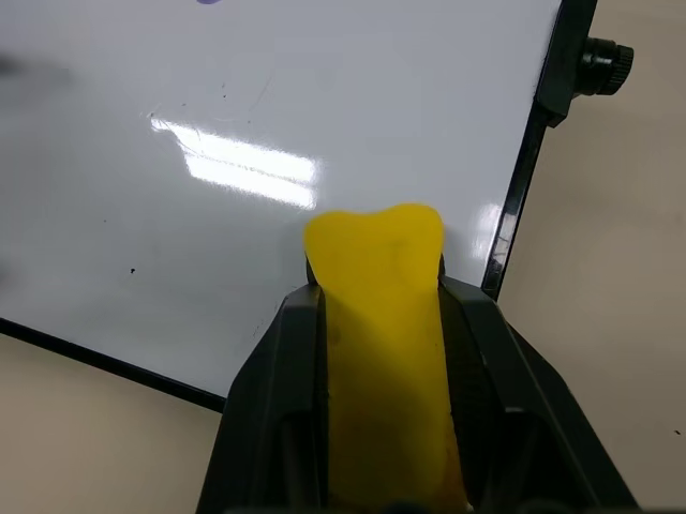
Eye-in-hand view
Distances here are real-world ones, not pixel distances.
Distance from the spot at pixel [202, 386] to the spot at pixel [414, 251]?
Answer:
6.1 cm
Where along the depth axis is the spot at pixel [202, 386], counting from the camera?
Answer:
10.3 cm
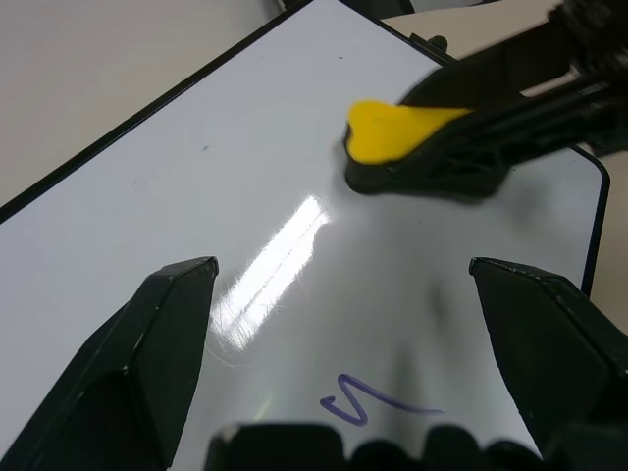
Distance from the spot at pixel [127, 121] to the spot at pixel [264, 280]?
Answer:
8.4 cm
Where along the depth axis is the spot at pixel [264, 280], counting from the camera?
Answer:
13.3 cm
